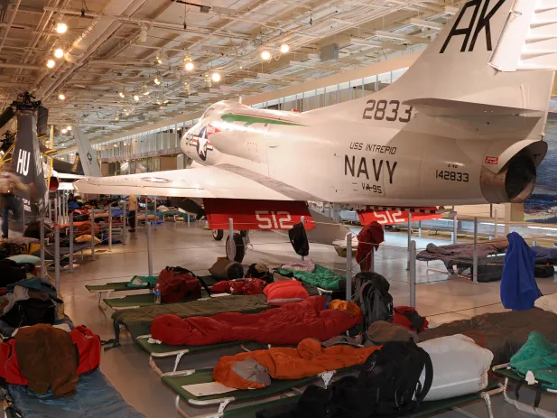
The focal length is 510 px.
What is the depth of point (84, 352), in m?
3.877
